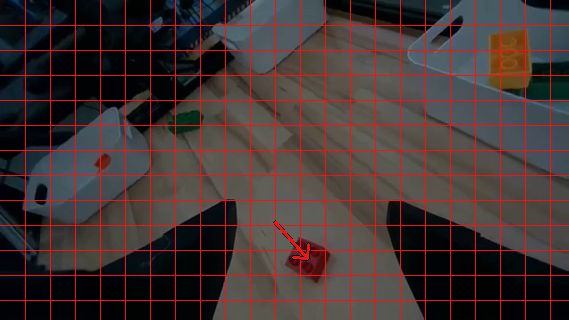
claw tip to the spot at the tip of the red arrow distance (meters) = 0.191
